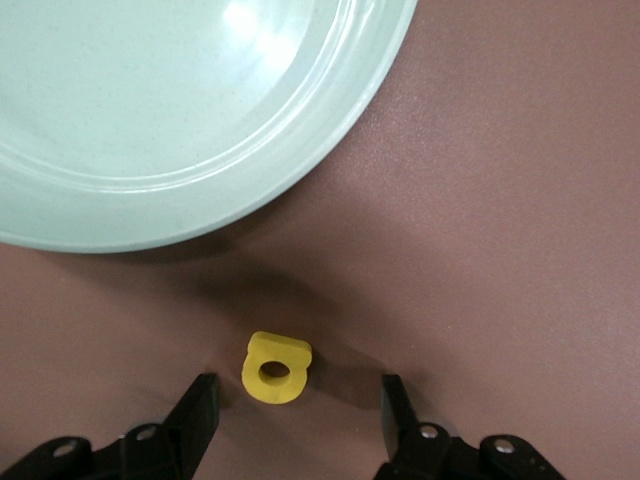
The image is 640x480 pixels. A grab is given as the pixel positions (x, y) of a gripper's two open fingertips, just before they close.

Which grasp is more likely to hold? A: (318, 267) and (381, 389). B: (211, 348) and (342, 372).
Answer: B

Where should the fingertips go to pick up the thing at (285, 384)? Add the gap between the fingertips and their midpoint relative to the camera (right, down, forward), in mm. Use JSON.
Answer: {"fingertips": [[217, 353], [334, 376]], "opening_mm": 46, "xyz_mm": [-18, 46, 148]}

